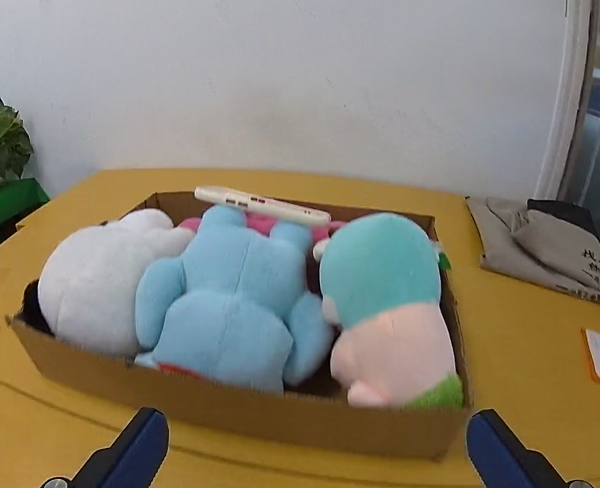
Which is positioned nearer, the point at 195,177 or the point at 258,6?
the point at 258,6

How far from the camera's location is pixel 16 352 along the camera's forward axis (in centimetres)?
34.1

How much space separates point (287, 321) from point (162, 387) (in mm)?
120

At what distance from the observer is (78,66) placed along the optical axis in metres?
0.861

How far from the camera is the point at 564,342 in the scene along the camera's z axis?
15.39 inches

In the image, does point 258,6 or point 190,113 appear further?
point 190,113

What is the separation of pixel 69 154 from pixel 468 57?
46.93 inches

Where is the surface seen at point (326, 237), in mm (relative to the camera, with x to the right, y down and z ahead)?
(27, -7, 365)

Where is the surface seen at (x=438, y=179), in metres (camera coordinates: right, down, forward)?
(0.353, -0.177, 0.883)

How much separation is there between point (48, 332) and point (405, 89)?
33.37 inches

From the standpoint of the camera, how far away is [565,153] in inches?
30.14

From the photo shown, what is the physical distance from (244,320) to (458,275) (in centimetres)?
38.7

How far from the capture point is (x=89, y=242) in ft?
1.013

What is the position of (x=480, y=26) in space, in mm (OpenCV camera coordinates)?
(414, -546, 681)

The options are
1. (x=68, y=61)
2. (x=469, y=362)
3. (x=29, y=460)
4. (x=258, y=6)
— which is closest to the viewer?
(x=29, y=460)

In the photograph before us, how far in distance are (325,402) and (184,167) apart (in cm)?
88.9

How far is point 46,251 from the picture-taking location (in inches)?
22.31

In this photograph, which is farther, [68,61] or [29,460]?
[68,61]

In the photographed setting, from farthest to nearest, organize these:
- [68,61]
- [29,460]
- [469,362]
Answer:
[68,61]
[469,362]
[29,460]

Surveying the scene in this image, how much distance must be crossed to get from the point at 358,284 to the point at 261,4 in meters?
0.798

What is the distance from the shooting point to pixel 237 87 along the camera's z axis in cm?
85.6

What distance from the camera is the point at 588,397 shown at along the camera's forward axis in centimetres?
30.2

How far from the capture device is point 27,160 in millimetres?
1003
